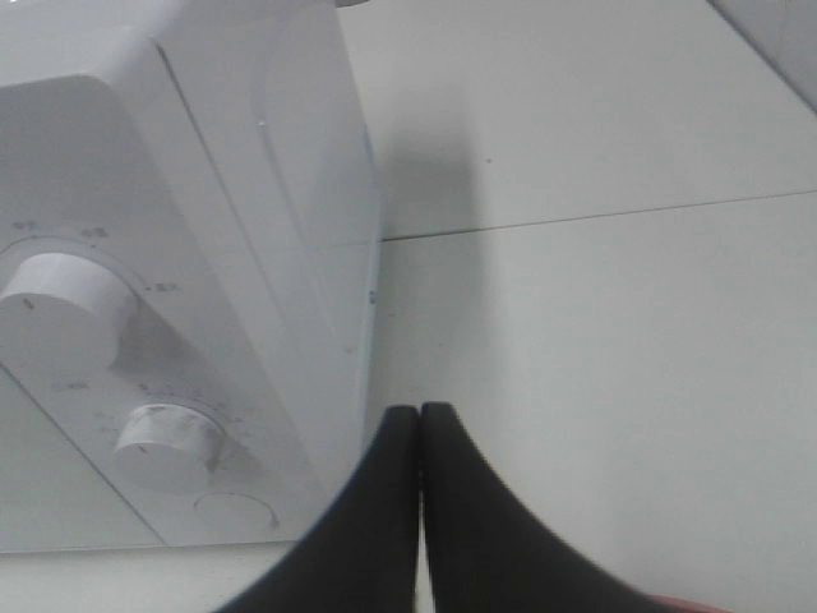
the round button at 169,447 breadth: 3.5cm
